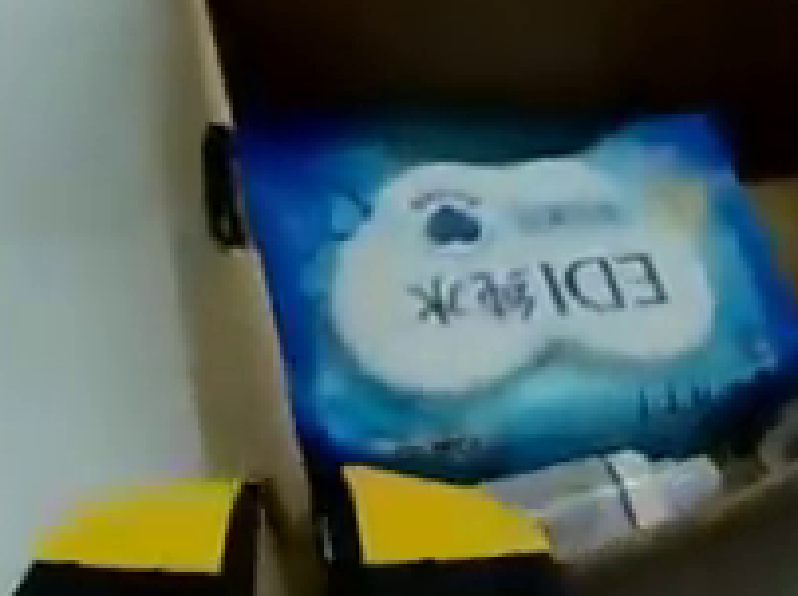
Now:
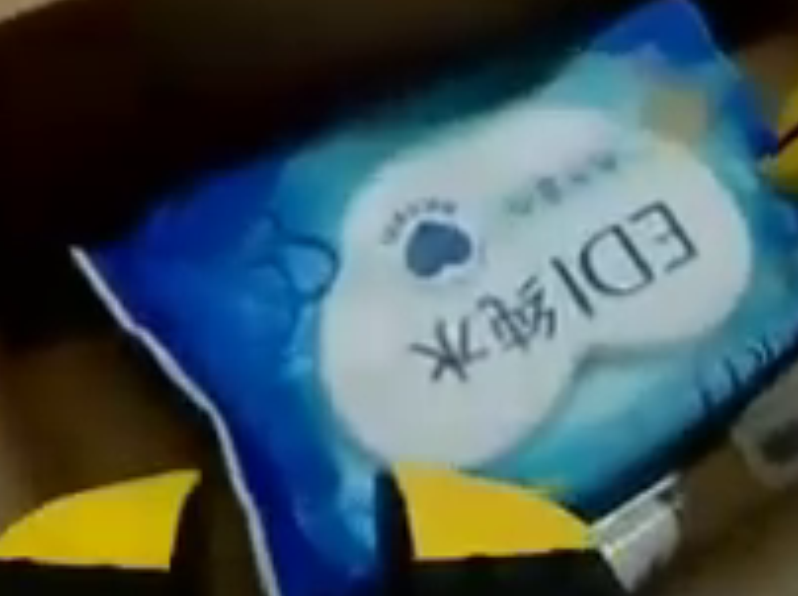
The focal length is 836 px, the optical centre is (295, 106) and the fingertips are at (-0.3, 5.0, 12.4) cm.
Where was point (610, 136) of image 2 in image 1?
[618, 196]
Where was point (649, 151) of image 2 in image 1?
[647, 217]
